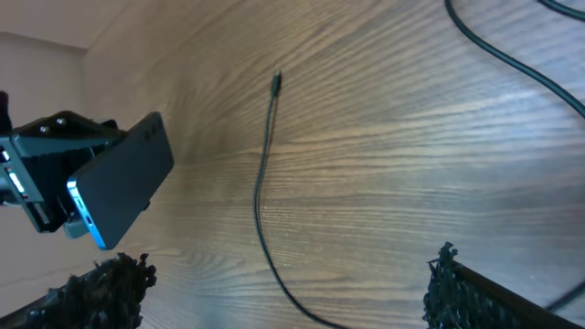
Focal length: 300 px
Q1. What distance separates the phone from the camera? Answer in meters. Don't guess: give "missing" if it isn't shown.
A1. ~0.274m.

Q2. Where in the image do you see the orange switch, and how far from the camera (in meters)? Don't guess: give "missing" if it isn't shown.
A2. missing

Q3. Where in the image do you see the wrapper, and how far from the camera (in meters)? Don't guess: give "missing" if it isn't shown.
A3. missing

